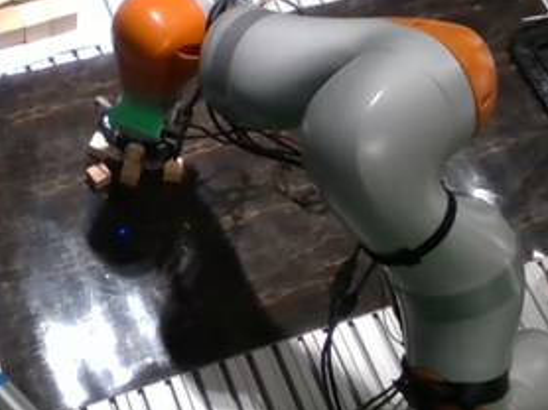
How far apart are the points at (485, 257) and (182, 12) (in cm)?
47.1
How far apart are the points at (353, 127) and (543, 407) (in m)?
0.398
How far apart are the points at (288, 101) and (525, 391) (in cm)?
40.1
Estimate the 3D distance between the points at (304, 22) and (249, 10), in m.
0.080
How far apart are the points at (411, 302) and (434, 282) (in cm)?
4.7
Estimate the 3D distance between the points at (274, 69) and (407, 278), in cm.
25.7
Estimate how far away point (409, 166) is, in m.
0.817
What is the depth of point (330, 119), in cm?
82.7
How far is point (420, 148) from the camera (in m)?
0.815
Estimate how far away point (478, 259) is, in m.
0.879
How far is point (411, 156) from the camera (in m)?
0.814
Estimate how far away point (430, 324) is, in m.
0.927
